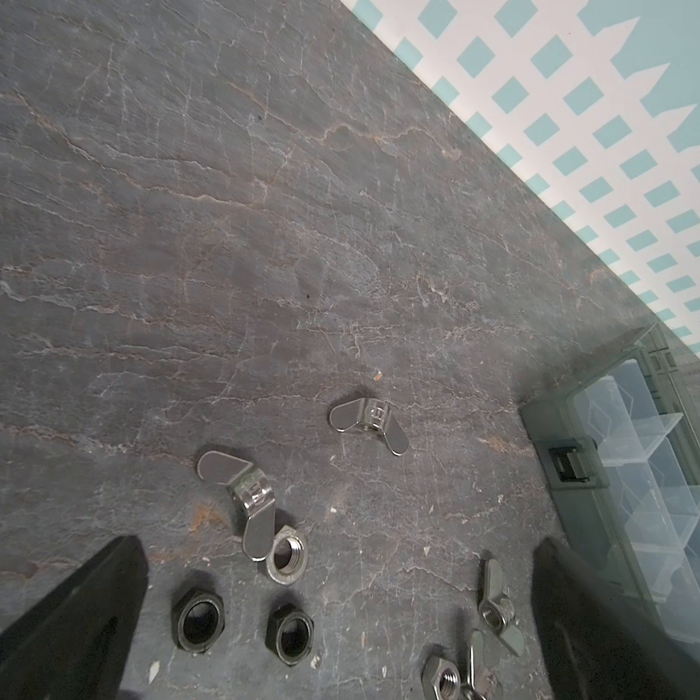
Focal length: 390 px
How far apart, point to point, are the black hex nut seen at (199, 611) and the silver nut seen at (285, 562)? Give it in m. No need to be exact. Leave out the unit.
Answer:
0.05
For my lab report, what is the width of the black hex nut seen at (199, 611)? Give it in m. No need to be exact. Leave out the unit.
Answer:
0.02
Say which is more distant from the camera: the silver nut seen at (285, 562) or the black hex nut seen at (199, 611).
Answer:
silver nut
